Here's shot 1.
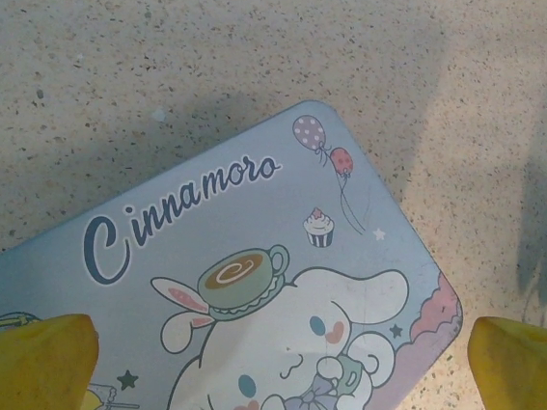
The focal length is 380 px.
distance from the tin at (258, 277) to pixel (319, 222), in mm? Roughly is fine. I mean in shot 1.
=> 35
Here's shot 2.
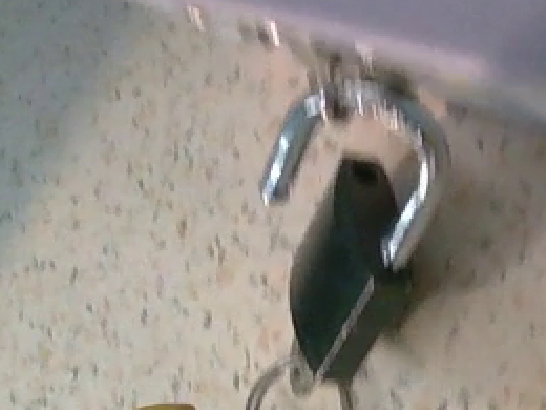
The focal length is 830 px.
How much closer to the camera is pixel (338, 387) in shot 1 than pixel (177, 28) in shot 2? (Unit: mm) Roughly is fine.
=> 83
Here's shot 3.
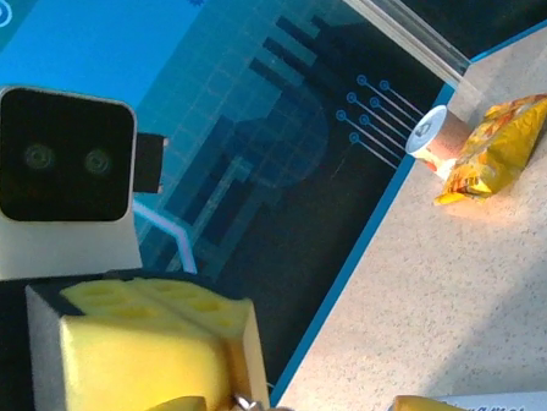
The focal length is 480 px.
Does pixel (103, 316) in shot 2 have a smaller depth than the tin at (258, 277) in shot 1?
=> no
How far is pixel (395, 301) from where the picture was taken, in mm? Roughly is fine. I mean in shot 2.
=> 140
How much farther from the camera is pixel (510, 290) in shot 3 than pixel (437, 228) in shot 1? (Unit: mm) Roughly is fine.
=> 136
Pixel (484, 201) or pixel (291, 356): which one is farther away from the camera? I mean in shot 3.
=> pixel (291, 356)
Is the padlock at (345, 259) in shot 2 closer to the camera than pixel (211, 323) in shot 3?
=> no
